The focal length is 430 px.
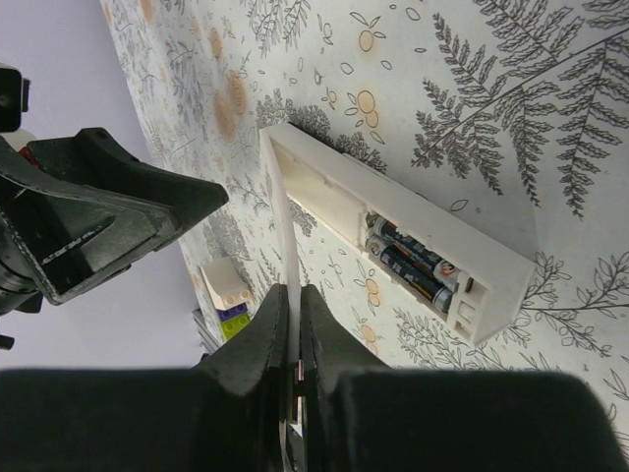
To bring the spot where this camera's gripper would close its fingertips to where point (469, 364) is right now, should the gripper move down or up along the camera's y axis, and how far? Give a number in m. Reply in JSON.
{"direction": "down", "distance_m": 0.035}

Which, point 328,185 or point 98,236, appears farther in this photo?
point 98,236

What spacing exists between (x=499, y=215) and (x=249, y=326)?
0.094m

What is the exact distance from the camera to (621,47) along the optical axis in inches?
3.98

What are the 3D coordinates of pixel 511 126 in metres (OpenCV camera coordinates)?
(0.059, -0.033, 0.131)

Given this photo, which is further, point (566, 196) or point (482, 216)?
point (482, 216)

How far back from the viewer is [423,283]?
0.498ft

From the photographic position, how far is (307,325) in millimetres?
101

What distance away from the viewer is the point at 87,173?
11.37 inches

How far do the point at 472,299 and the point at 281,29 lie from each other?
16.5cm

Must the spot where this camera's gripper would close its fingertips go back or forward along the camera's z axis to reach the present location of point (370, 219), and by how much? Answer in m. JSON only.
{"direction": "forward", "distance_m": 0.024}

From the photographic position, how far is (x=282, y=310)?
4.47 inches

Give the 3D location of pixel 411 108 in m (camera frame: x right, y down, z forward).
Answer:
(0.036, -0.048, 0.163)

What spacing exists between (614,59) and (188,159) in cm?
42.3

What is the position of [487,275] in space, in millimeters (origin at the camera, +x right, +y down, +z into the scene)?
(53, 12, 132)

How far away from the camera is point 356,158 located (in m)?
0.196

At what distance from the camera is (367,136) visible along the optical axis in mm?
190

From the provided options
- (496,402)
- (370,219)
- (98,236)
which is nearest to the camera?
(496,402)

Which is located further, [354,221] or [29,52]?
[29,52]

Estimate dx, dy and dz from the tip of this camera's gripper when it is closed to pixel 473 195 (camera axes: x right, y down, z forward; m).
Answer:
(0.062, -0.034, 0.003)

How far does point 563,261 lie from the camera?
0.131 metres

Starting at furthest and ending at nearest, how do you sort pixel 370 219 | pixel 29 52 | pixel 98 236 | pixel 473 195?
pixel 29 52 → pixel 98 236 → pixel 370 219 → pixel 473 195

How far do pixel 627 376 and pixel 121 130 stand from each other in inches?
30.01

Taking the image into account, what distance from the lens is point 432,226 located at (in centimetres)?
15.1

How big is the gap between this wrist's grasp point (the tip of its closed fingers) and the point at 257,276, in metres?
0.249

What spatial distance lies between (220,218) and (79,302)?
449 millimetres
